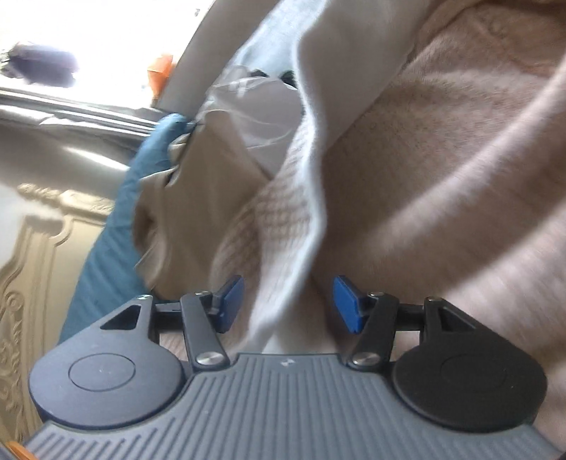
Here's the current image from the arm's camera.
deeper of the surface at (355, 413) and the surface at (143, 303)	The surface at (143, 303).
estimated depth of the surface at (446, 410)	36 millimeters.
range to the surface at (258, 404)	43 millimeters.
distance camera to the surface at (483, 367)	45 millimeters.
sensor-to-surface at (184, 408) distance	40 millimeters.
